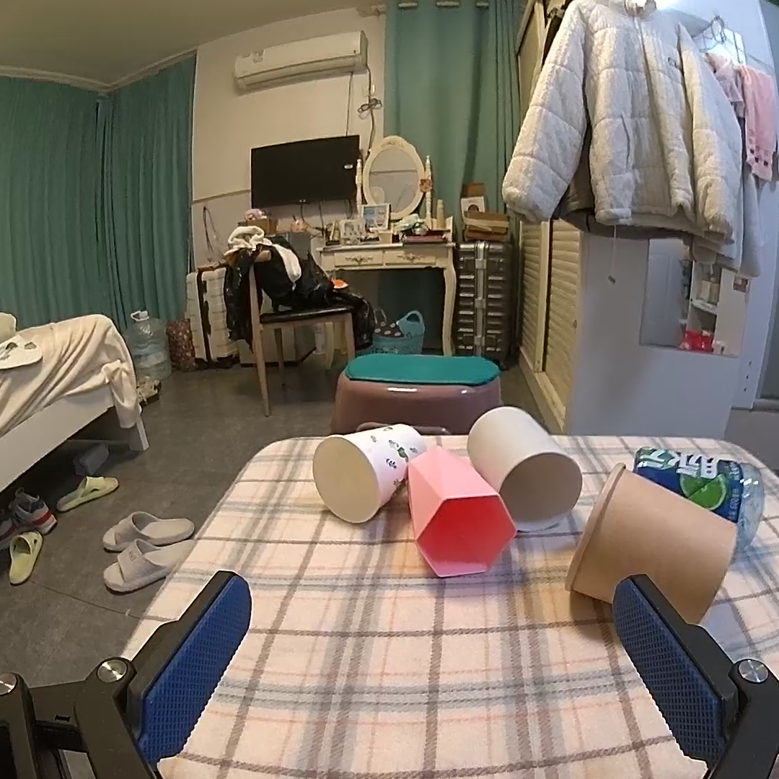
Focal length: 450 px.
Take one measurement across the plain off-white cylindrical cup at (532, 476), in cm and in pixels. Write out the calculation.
Actual size ≈ 11.2 cm
Endpoints: (487, 412), (562, 518)
Apparent size = sqrt((562 - 487)^2 + (518 - 412)^2) = 130 px
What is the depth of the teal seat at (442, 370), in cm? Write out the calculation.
Actual size ≈ 30.8 cm
Endpoints: (346, 367), (499, 372)
Apparent size = sqrt((499 - 346)^2 + (372 - 367)^2) = 153 px
Distance = focal length * actual size / apparent size = 450 * 30.8 / 153 = 90.6 cm
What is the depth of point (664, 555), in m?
0.22
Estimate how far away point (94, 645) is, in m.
0.72
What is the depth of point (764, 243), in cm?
103.5
